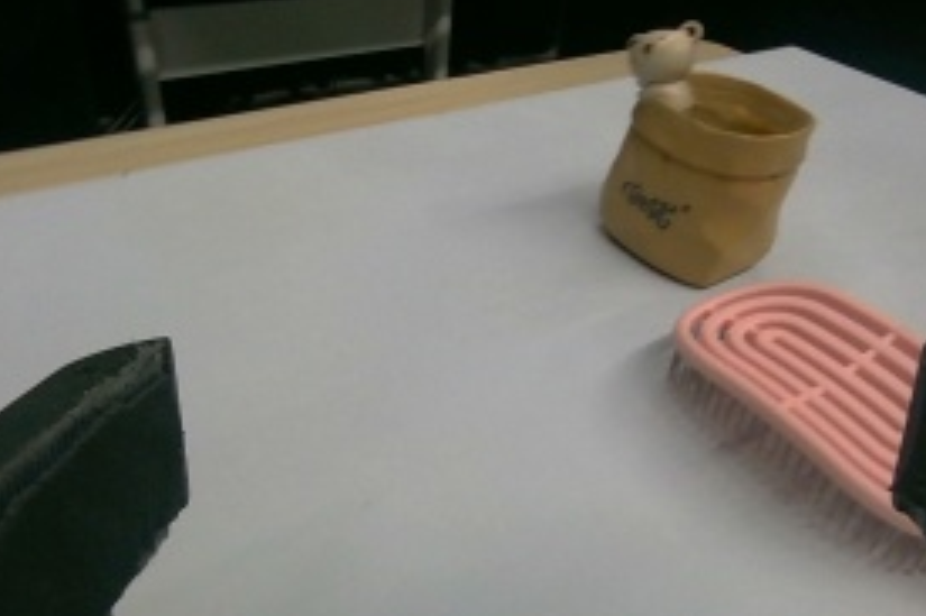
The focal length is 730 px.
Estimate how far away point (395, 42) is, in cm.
190.3
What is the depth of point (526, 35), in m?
2.139
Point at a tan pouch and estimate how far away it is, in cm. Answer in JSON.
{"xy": [708, 156], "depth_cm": 30.7}
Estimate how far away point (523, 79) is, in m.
0.618
